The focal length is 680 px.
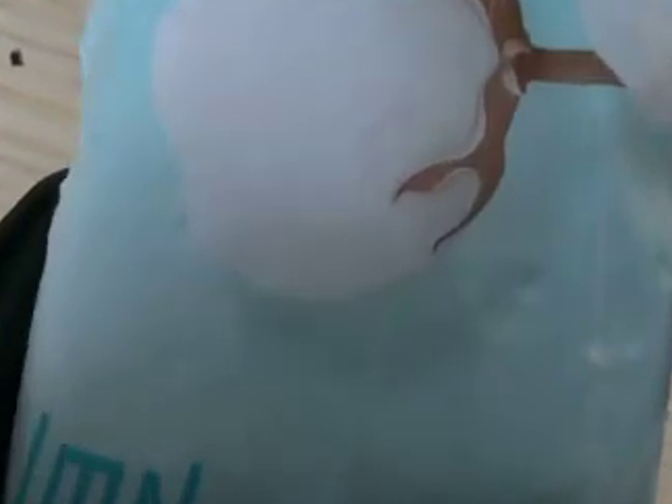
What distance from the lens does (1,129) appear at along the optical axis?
0.135m

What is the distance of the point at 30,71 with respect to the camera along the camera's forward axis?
134 millimetres

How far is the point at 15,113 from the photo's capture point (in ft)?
0.442

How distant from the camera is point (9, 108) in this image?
13.5 centimetres
